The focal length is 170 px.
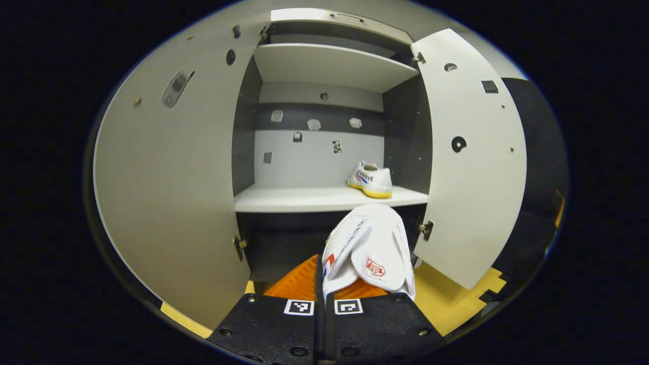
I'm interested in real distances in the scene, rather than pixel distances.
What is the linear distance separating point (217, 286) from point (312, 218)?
1.384 feet

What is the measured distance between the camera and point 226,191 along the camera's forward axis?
9.42 inches

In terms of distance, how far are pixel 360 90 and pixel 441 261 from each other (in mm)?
695

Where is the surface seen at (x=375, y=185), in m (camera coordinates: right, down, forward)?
(0.109, 0.005, 0.333)

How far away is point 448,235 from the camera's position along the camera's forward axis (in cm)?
26.3

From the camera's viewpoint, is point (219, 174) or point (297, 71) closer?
point (219, 174)

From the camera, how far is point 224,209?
0.227 meters

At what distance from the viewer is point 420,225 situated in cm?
35.0

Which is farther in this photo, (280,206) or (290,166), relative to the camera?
(290,166)

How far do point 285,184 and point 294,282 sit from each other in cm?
48.9

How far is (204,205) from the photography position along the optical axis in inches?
6.41

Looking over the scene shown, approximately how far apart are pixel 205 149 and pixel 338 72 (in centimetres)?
48.9

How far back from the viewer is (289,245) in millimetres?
435

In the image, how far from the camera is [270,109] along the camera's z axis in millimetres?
479

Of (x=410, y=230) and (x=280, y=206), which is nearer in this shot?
(x=280, y=206)

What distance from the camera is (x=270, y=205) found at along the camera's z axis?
278mm

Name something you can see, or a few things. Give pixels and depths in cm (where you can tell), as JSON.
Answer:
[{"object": "shoe cabinet", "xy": [324, 66], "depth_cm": 37.2}, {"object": "white shoe", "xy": [368, 251]}]

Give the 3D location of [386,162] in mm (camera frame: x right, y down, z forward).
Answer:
(234, -88, 570)
